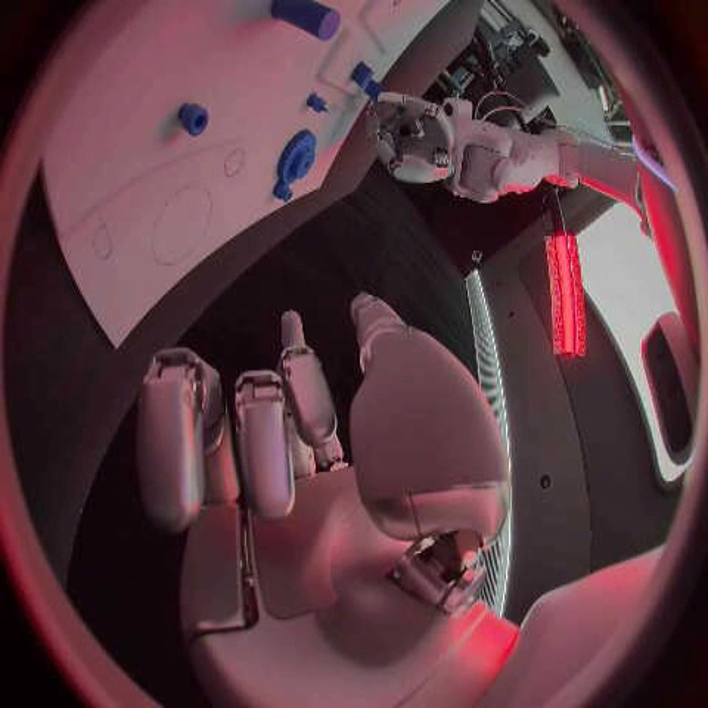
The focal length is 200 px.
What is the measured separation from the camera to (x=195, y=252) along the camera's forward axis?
15.9cm

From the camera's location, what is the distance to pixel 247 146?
0.13 metres

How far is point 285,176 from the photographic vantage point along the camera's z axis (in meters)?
0.20

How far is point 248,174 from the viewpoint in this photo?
15.7 centimetres

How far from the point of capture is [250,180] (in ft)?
0.54

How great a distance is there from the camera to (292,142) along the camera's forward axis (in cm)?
17.3

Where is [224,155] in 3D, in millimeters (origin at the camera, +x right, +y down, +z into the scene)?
(-101, -131, 113)

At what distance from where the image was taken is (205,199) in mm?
127

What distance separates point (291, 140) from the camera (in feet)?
0.56

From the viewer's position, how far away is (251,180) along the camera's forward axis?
16.8 centimetres
